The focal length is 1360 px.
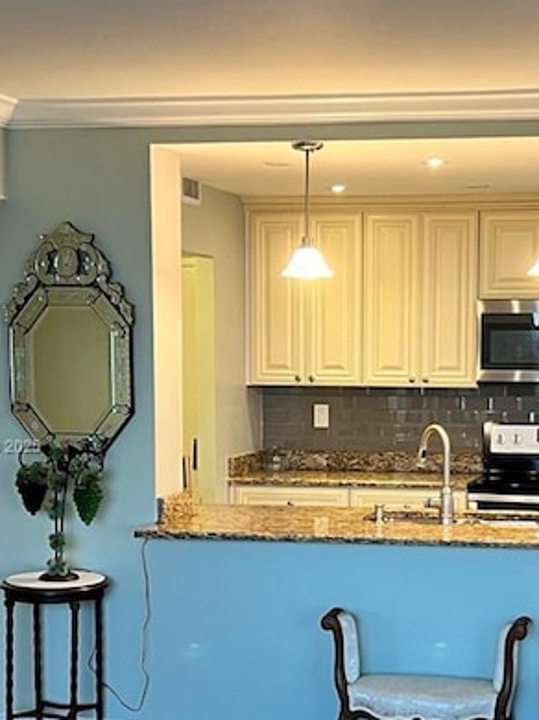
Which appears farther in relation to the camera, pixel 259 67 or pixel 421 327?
pixel 421 327

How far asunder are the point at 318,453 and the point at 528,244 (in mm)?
1696

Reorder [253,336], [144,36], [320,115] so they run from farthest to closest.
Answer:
[253,336] > [320,115] > [144,36]

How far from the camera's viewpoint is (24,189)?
5.56m

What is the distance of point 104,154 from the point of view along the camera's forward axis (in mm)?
5474

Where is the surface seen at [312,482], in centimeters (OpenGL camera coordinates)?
(23, -64, -713)

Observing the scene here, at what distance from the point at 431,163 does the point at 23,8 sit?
7.65 ft

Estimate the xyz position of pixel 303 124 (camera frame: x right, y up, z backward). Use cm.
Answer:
(13, 90, -527)

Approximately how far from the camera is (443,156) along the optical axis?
5519 millimetres

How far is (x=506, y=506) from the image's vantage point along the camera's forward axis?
6.75 m

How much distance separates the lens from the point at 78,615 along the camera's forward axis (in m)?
5.44

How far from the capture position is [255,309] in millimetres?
7464

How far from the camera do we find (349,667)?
504 centimetres

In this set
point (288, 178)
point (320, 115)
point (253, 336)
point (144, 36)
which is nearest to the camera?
point (144, 36)

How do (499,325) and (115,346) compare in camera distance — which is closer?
(115,346)

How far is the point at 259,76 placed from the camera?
4778 millimetres

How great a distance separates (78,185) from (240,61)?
1.22 meters

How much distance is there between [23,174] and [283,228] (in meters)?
2.12

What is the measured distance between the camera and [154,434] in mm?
5433

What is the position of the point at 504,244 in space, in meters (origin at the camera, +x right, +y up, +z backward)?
(1.23, 0.60, -7.08)

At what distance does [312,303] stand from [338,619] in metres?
2.73

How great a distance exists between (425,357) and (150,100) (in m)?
2.49
